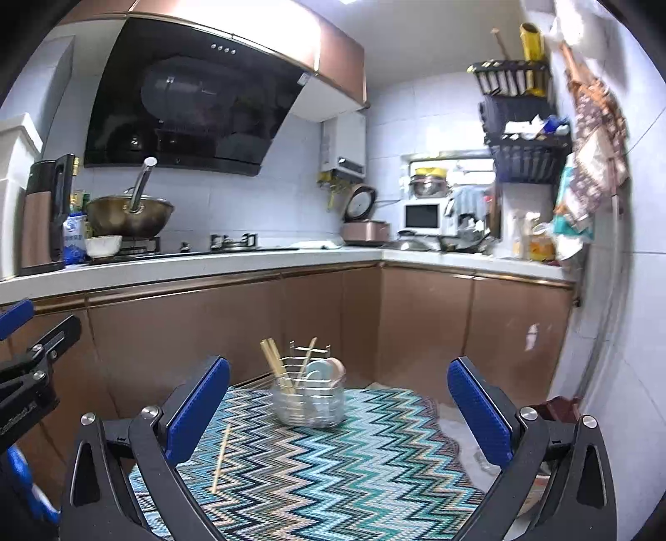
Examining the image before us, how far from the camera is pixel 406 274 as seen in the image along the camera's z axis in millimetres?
1156

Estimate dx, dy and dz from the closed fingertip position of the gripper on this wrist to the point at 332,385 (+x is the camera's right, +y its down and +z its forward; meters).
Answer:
(-0.013, 0.157, 0.334)

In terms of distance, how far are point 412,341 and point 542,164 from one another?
1.09 m

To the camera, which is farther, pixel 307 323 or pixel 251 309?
pixel 307 323

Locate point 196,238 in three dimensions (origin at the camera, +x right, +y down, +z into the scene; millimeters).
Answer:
(-663, -209, 1050)

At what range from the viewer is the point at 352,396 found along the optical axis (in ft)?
1.95

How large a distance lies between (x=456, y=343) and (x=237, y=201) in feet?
4.10

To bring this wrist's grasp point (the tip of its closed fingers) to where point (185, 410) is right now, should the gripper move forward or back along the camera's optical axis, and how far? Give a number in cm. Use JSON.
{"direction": "back", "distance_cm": 5.8}

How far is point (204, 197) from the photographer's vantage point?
1.05 meters

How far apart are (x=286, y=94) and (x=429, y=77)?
1.26 metres

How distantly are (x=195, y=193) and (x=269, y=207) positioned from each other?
447mm

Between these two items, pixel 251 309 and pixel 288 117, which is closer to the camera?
pixel 251 309

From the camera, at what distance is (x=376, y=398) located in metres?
0.59

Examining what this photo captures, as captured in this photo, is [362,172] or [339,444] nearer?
[339,444]

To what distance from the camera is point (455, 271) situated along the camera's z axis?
1.01m

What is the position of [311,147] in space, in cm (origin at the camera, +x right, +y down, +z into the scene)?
(-18.2, -88.8, 150.4)

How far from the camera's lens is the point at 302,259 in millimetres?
819

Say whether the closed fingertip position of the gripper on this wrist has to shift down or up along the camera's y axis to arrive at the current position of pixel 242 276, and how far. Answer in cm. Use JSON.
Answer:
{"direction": "up", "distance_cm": 5.6}

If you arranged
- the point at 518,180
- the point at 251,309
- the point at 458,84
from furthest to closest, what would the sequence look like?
the point at 458,84, the point at 518,180, the point at 251,309

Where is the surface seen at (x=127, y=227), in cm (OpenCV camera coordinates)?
(-59.9, -15.8, 53.2)

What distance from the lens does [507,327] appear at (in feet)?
2.89

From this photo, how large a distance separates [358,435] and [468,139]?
1753mm

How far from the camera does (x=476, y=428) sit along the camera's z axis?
3.11 inches

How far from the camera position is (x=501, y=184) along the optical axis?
1248mm

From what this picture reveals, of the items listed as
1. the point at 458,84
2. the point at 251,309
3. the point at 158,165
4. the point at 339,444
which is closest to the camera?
the point at 339,444

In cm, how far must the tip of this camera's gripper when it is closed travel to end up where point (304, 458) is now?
38.5

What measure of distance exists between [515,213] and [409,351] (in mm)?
1030
